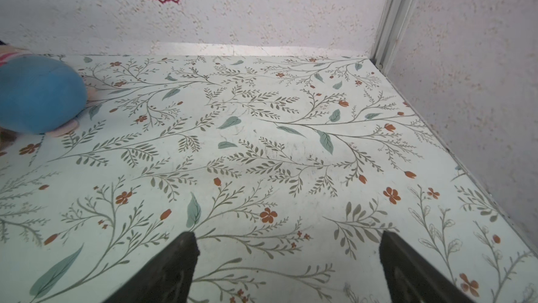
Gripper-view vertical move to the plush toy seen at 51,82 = up
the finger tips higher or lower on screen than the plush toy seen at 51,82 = lower
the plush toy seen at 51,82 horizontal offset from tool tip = 26.6 cm to the left
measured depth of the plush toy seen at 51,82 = 22.6 cm
